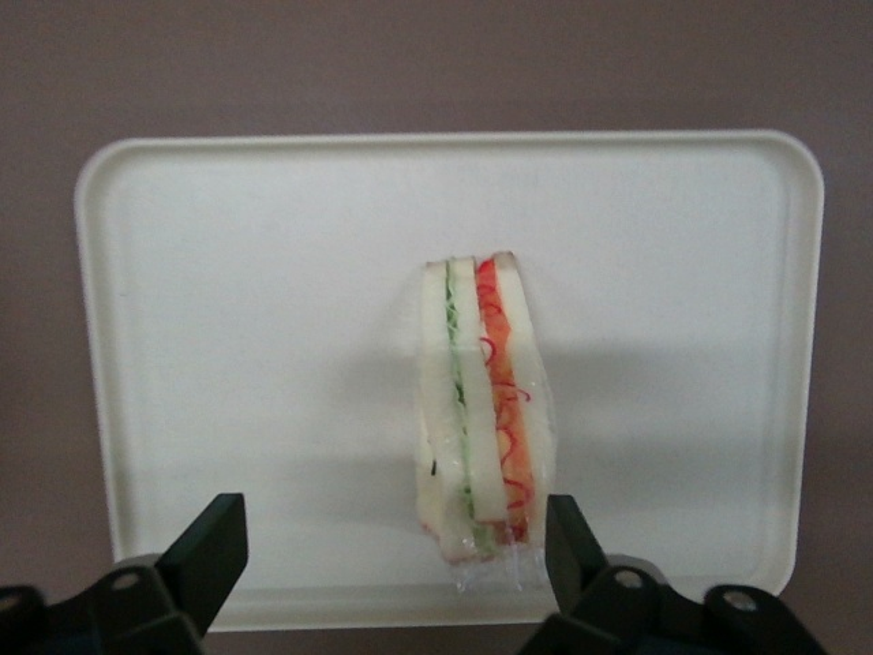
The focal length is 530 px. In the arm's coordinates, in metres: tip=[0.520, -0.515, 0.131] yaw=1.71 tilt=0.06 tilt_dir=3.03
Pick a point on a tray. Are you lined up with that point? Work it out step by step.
Tray: at (206, 343)
Spot straight below the gripper: (413, 405)
Gap right in the image ≈ -0.111 m
Gap up in the image ≈ 0.036 m
Image right, in the arm's axes = (cos(yaw), sin(yaw)) = (cos(1.71), sin(1.71)) = (-0.139, 0.990)
Image up, in the arm's axes = (-sin(yaw), cos(yaw)) = (-0.990, -0.139)
Move = gap right × image right + gap up × image up = -0.111 × (-0.139, 0.990) + 0.036 × (-0.990, -0.139) = (-0.020, -0.115) m
New position = tip + move = (0.520, -0.515) + (-0.020, -0.115) = (0.500, -0.630) m
Distance to move = √((-0.020)² + (-0.115)²) = 0.117 m
Lined up (within 0.02 m)? 0.117 ≥ 0.02, so no
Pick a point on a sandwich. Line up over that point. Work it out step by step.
Sandwich: at (480, 411)
Spot straight below the gripper: (413, 405)
Gap right in the image ≈ 0.029 m
Gap up in the image ≈ 0.018 m
Image right, in the arm's axes = (cos(yaw), sin(yaw)) = (cos(1.71), sin(1.71)) = (-0.139, 0.990)
Image up, in the arm's axes = (-sin(yaw), cos(yaw)) = (-0.990, -0.139)
Move = gap right × image right + gap up × image up = 0.029 × (-0.139, 0.990) + 0.018 × (-0.990, -0.139) = (-0.022, 0.026) m
New position = tip + move = (0.520, -0.515) + (-0.022, 0.026) = (0.498, -0.489) m
Distance to move = √((-0.022)² + 0.026²) = 0.034 m
Lined up to begin with (within 0.02 m)? 0.034 ≥ 0.02, so no
